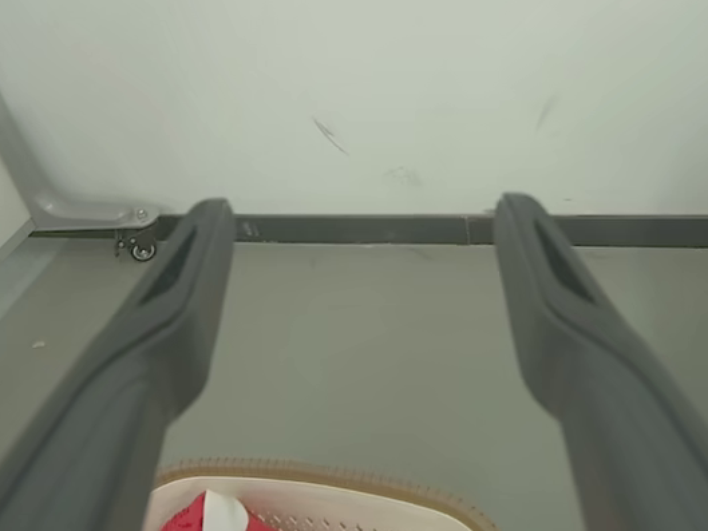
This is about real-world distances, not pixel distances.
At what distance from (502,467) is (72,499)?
636 millimetres

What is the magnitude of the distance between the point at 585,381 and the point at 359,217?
849 millimetres

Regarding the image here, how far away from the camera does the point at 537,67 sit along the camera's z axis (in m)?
0.716

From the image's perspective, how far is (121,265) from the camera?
3.297ft

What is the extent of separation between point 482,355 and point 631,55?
0.356 m

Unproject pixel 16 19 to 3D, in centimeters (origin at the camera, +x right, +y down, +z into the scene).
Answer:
(-45.6, -33.2, 85.0)

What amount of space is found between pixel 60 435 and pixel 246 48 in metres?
0.779

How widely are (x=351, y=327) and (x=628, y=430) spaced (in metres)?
0.756

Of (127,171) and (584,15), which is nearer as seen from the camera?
(584,15)

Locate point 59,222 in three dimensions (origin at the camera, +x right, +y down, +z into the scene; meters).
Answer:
(-0.450, -0.066, 1.002)

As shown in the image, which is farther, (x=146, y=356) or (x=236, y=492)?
(x=236, y=492)

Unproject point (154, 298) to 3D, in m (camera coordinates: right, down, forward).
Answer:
(-0.027, 0.004, 0.092)

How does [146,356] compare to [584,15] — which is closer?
[146,356]

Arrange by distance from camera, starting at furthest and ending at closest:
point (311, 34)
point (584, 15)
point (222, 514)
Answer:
1. point (311, 34)
2. point (584, 15)
3. point (222, 514)

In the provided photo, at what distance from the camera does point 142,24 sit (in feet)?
2.648

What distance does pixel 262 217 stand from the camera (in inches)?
38.38

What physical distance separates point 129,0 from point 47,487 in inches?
33.04

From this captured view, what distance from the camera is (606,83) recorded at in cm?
71.0

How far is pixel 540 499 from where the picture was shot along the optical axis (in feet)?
2.067

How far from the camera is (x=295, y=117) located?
0.843 meters

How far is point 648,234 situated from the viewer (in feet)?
2.698

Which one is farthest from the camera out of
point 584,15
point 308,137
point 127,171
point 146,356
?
point 127,171

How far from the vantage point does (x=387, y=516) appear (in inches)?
19.63
